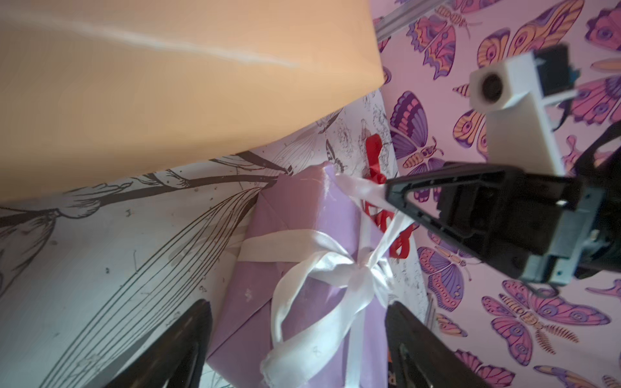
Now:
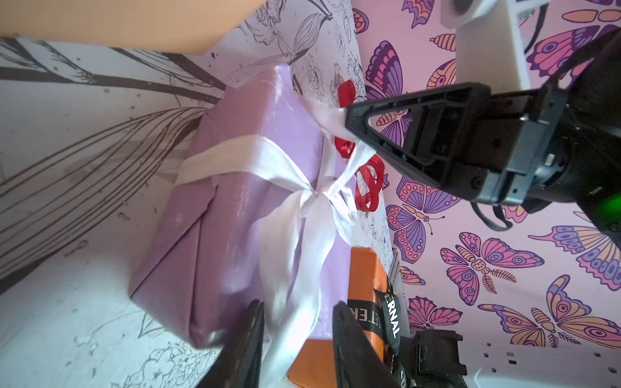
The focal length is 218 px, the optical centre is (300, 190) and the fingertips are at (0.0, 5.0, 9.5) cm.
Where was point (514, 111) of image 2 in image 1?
[550, 195]
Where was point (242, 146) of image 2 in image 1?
[301, 239]
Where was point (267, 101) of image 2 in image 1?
[318, 198]
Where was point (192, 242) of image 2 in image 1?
[264, 321]
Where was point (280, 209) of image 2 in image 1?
[332, 289]
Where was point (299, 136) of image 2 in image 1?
[342, 220]
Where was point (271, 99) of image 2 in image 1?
[321, 197]
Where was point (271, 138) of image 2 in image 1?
[323, 230]
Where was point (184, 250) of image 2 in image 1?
[256, 327]
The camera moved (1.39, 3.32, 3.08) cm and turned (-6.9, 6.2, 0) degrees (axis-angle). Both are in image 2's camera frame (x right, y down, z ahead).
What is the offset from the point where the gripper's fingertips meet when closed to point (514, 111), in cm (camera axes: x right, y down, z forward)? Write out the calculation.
Match in image 1: (550, 195)
Lens distortion: small
Without the rotation = (550, 195) rotated by (6.9, -6.2, 0) degrees = (502, 170)
Disparity in y = 170 - 111 = 59 px
Pixels from centre = 170 - 190 = -20 px
Depth = (focal length × move down - pixels from centre × move ahead) / disparity = (218 × 3.32 - (-20) × 3.08) / 59 = (723.76 - (-61.6)) / 59 = 785.36 / 59 = 13.3 cm
Right of the camera ≈ 13.1 cm
Down from the camera ≈ -4.6 cm
Offset = (right, down, depth) - fingertips = (13.1, -4.6, 13.3) - (0.0, 5.0, 9.5) = (13.1, -9.6, 3.8) cm
If I closed now, would that point be between the fingertips? no
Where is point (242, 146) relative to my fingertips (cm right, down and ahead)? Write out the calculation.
Match in image 1: (301, 239)
Lens distortion: small, but non-square pixels can throw off triangulation
Depth ≈ 11.1 cm
Right of the camera = (x - centre x) × depth / focal length = (242 - 300) × 11.1 / 218 = -3.0 cm
Down from the camera = (y - centre y) × depth / focal length = (146 - 190) × 11.1 / 218 = -2.2 cm
Offset = (right, down, depth) - fingertips = (-3.0, -2.2, 11.1) - (0.0, 5.0, 9.5) = (-3.0, -7.2, 1.6) cm
If I closed now, would that point be between the fingertips? no
